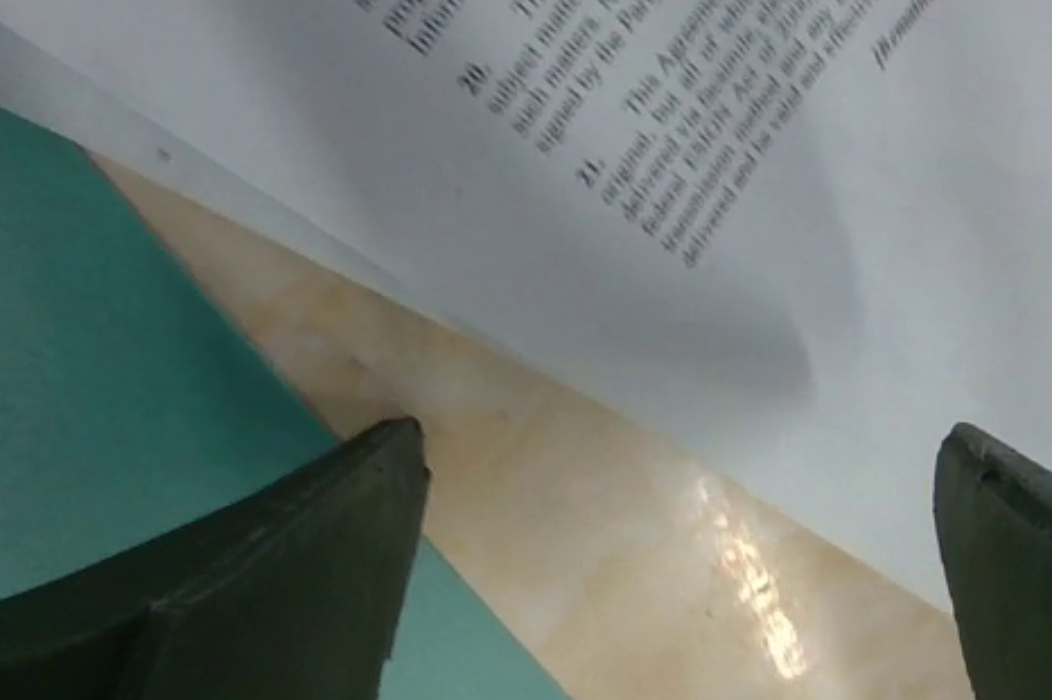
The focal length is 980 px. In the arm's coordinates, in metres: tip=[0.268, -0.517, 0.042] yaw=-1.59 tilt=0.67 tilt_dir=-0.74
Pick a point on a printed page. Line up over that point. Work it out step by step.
Printed page: at (888, 107)
Where the gripper would land: (614, 397)
Error right in the image ~ 0.050 m
Error up in the image ~ 0.046 m
Image right, in the arm's axes = (cos(yaw), sin(yaw)) = (cos(-1.59), sin(-1.59)) = (-0.019, -1.000)
Image up, in the arm's axes = (-sin(yaw), cos(yaw)) = (1.000, -0.019)
Move = error right * image right + error up * image up = 0.050 * (-0.019, -1.000) + 0.046 * (1.000, -0.019) = (0.045, -0.051) m
Target = tip + move = (0.268, -0.517) + (0.045, -0.051) = (0.313, -0.568) m
Length of the move = sqrt(0.045**2 + (-0.051)**2) = 0.068 m
Already lined up (within 0.02 m)? 0.068 >= 0.02, so no
